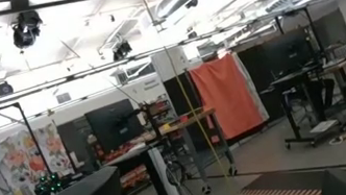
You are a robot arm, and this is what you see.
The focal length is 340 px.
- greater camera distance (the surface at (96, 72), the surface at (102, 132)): The surface at (96, 72)
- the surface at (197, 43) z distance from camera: 5.62 metres
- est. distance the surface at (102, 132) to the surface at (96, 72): 2.20 metres
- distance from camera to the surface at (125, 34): 5.47 metres
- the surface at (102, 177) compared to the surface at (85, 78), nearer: The surface at (102, 177)
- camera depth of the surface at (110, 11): 5.09 metres
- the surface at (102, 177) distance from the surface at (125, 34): 5.51 metres
